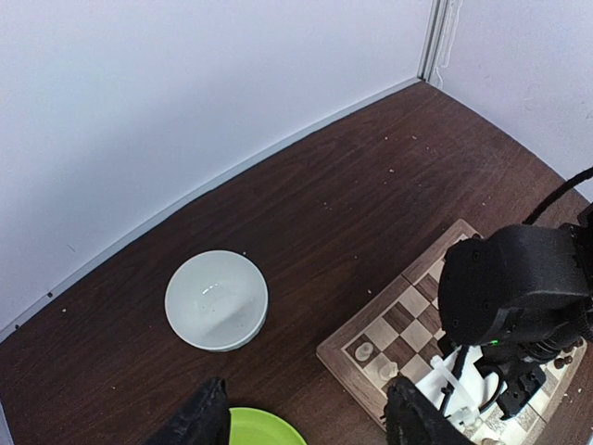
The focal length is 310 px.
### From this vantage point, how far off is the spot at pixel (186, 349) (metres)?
It's 0.36 metres away.

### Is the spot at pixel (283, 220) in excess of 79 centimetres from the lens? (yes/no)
No

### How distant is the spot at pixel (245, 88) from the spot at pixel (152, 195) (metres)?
Best guess: 0.22 metres.

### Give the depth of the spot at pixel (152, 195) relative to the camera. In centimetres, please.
45 centimetres.

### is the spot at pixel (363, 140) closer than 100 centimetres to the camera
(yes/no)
Yes

